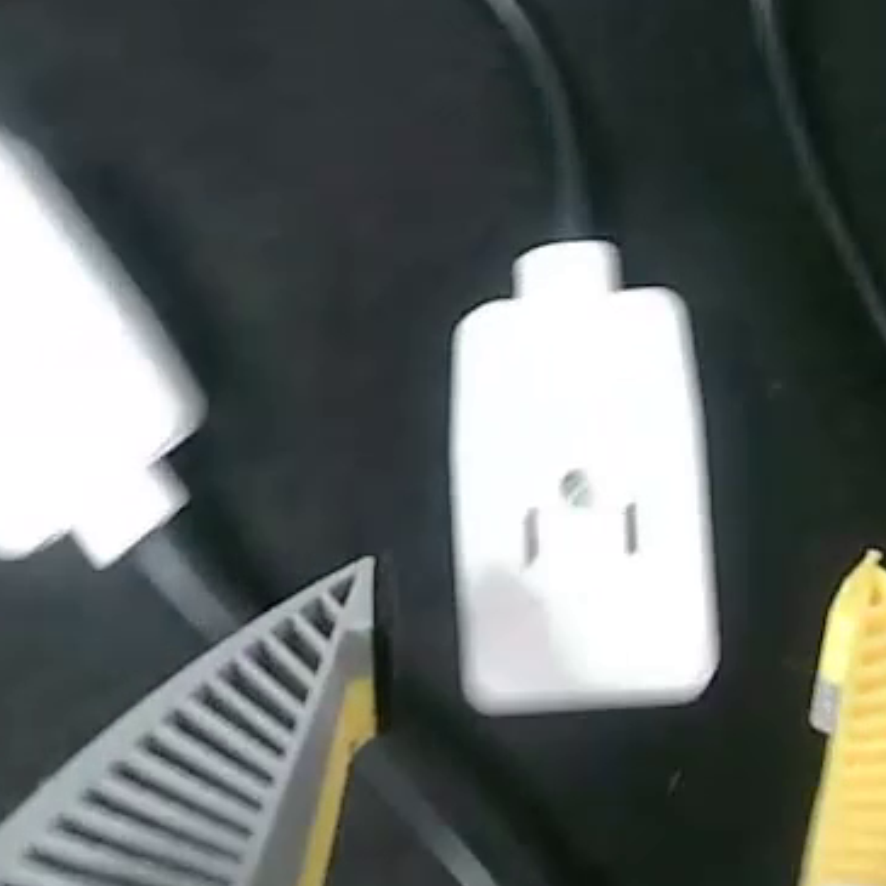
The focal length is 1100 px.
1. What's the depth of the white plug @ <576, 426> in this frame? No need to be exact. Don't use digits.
Fourteen centimetres
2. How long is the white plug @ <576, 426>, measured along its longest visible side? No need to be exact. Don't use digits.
Six centimetres
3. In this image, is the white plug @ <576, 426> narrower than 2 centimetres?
No
